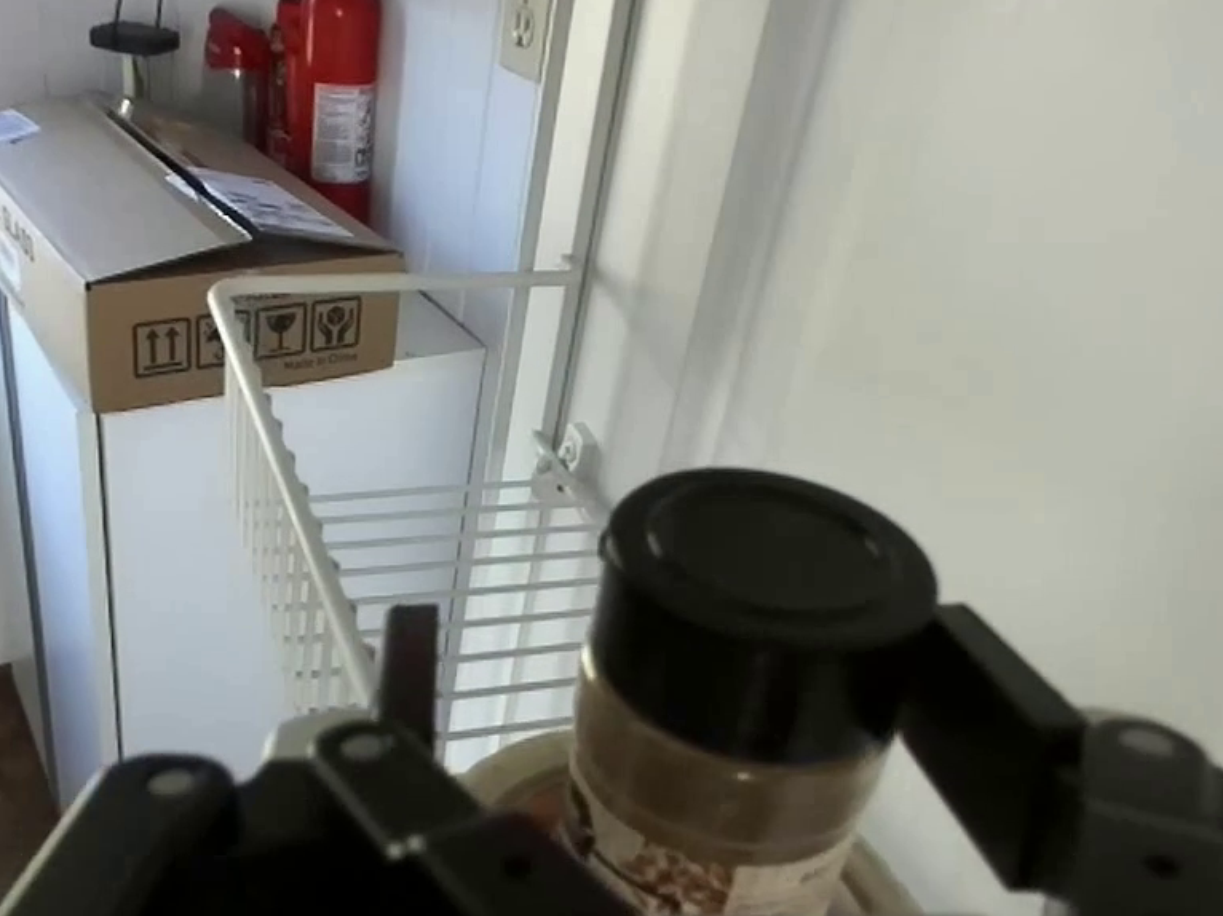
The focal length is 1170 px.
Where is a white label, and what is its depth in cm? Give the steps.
Location: (339, 153)
Opposite edges: (340, 183), (344, 86)
Apparent size = √((344 − 340)² + (183 − 86)²) = 97 px
True size ≈ 9.7 cm
Depth = focal length × true size ÷ apparent size = 1170 × 9.7 ÷ 97 = 117.0 cm
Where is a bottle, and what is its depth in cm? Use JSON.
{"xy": [765, 584], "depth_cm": 14.7}
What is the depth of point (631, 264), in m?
0.354
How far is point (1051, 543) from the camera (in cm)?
24.0
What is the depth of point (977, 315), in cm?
24.9
